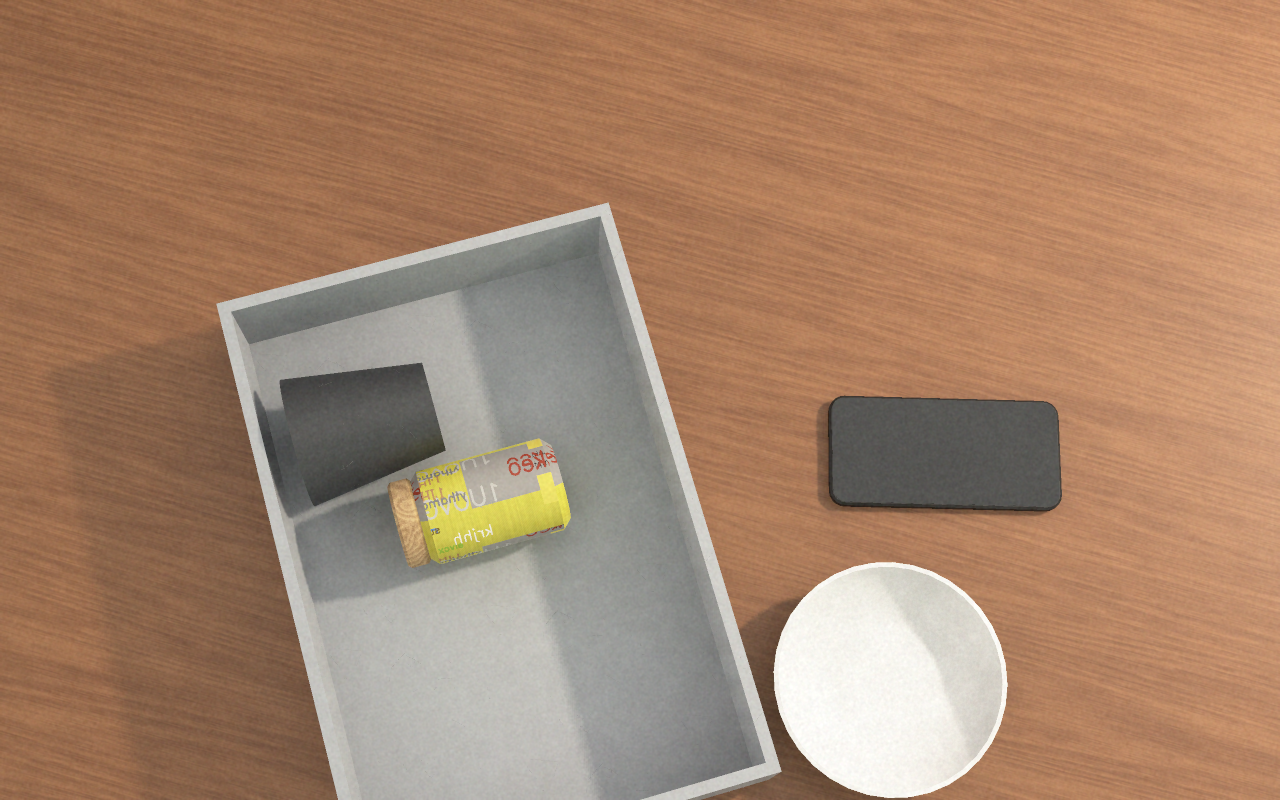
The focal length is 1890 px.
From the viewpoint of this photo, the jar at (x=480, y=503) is 1.2m away.
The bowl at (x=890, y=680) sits 1.2m from the camera.
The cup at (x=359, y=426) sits 1.2m from the camera.
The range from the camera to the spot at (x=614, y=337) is 1.3m.
